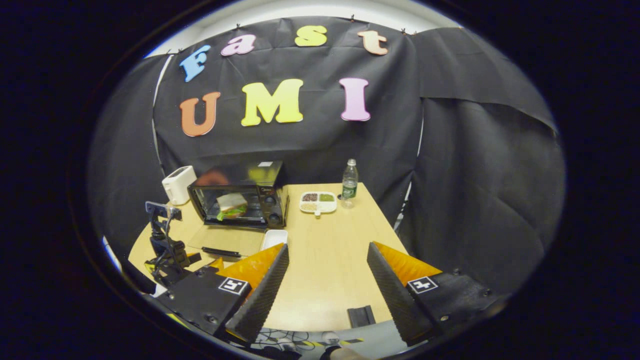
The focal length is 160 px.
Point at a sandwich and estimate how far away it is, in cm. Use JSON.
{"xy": [232, 201], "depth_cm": 54.1}
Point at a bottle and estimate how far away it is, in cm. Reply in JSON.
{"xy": [350, 176], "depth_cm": 61.0}
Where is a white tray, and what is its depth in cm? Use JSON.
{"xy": [316, 206], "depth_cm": 66.1}
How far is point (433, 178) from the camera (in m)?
0.741
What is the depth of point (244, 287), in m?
0.061
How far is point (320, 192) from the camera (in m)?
0.765
